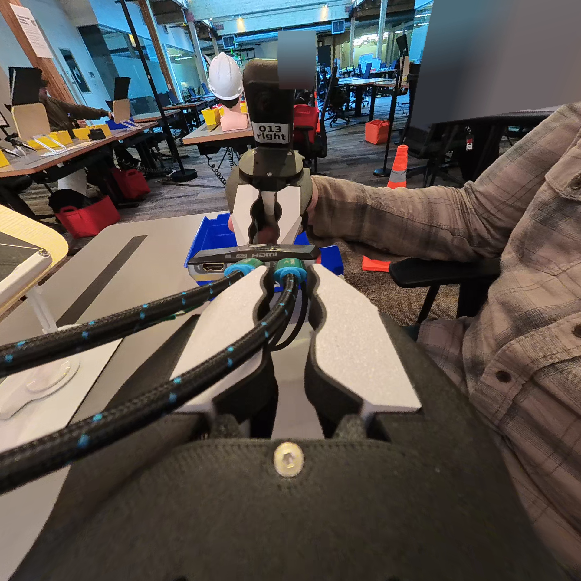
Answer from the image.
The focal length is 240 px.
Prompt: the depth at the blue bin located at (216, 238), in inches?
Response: 24.6 in.

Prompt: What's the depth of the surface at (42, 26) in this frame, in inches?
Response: 184.7 in.

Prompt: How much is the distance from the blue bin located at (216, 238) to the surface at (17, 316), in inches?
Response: 18.4 in.

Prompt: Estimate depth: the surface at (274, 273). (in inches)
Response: 5.3 in.

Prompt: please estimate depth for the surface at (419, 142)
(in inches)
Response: 88.0 in.

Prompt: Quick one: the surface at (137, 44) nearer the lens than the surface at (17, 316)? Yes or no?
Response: No.

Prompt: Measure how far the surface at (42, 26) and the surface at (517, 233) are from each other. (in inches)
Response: 329.2 in.

